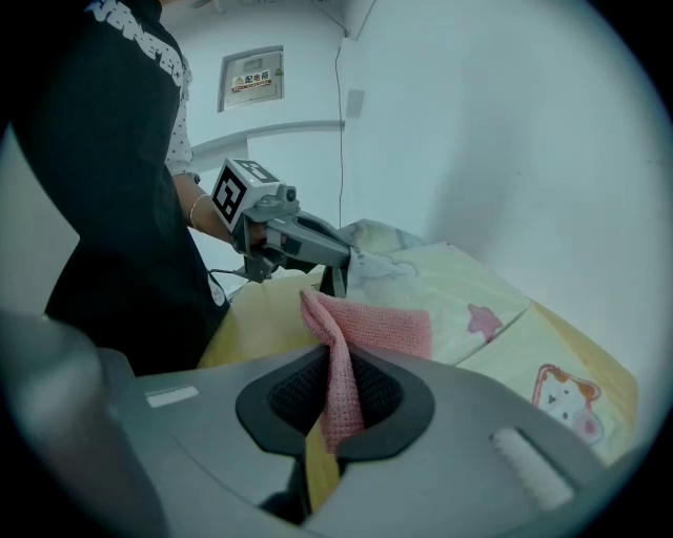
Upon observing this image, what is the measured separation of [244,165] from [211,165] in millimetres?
1241

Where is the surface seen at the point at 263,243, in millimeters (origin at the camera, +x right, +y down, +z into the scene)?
(-90, -28, 177)

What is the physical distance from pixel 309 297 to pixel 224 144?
1.38 metres

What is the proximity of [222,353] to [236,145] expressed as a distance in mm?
1307

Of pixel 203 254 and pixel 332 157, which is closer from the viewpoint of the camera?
pixel 332 157

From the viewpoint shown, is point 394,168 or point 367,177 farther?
point 367,177

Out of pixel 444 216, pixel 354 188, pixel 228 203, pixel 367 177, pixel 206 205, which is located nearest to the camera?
pixel 228 203

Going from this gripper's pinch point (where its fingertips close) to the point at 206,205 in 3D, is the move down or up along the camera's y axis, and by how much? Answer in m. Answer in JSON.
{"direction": "up", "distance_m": 0.145}

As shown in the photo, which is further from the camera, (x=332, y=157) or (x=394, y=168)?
(x=332, y=157)

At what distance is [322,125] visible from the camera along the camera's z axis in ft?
2.77

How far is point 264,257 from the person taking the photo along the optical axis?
0.18 m

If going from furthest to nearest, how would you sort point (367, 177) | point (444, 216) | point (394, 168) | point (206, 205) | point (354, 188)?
1. point (354, 188)
2. point (367, 177)
3. point (394, 168)
4. point (444, 216)
5. point (206, 205)

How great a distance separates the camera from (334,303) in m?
0.12

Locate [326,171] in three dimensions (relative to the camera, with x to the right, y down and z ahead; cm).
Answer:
(-8.7, -64.5, 98.0)

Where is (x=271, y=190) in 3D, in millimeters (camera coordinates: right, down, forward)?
(-82, -92, 173)

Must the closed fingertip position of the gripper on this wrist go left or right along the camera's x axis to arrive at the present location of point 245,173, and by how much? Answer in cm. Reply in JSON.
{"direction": "left", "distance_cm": 9.7}

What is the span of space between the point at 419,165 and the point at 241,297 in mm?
703

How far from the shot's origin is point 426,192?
495mm

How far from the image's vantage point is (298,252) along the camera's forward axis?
16.8 cm

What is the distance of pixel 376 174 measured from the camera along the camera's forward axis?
781 millimetres

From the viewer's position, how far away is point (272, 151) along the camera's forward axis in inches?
34.18

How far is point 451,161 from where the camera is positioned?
0.36 metres

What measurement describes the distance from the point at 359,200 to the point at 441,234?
2.348 ft

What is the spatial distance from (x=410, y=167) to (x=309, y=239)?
605mm

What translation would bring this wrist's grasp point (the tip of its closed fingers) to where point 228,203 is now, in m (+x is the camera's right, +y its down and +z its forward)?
(-0.122, -0.127, 0.049)

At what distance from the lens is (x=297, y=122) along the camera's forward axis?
0.80 metres

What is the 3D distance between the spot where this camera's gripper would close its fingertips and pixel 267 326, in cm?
18.7
